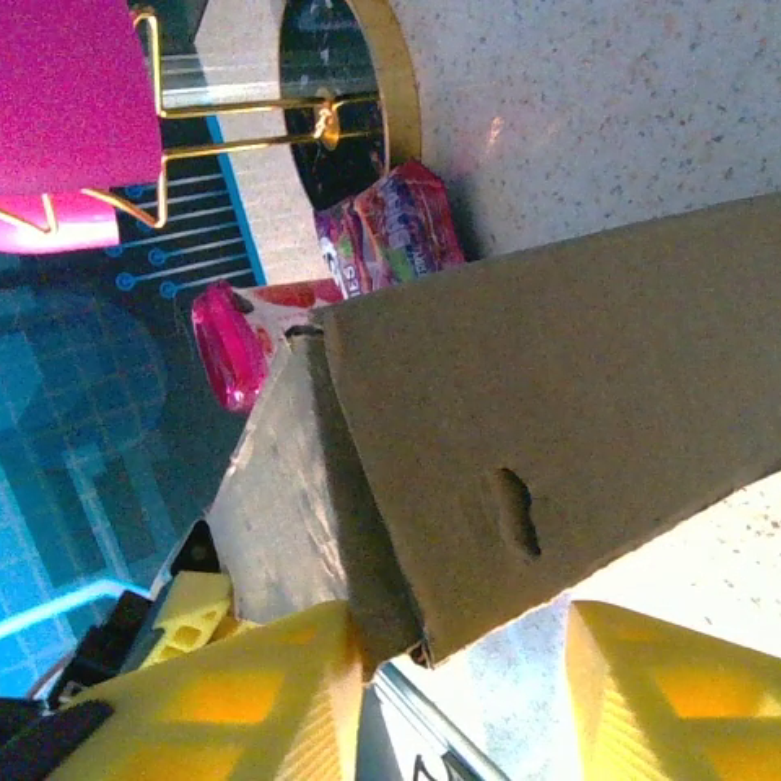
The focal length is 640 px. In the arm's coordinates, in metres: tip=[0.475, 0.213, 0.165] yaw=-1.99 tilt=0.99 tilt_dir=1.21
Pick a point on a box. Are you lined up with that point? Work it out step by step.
Box: at (549, 402)
Spot straight below the gripper: (465, 633)
Offset right in the image ≈ -0.009 m, ignoring height (the point only appears right of the landing spot because of the viewpoint)
Offset up in the image ≈ 0.028 m
Image right, in the arm's axes = (cos(yaw), sin(yaw)) = (cos(-1.99), sin(-1.99)) = (-0.407, -0.913)
Image up, in the arm's axes = (-sin(yaw), cos(yaw)) = (0.913, -0.407)
Move = offset right · image right + offset up · image up = -0.009 · (-0.407, -0.913) + 0.028 · (0.913, -0.407) = (0.029, -0.003) m
Target = tip + move = (0.475, 0.213) + (0.029, -0.003) = (0.504, 0.210) m
Distance to move = √(0.029² + (-0.003)²) = 0.029 m
Lined up (within 0.02 m)? 0.029 ≥ 0.02, so no
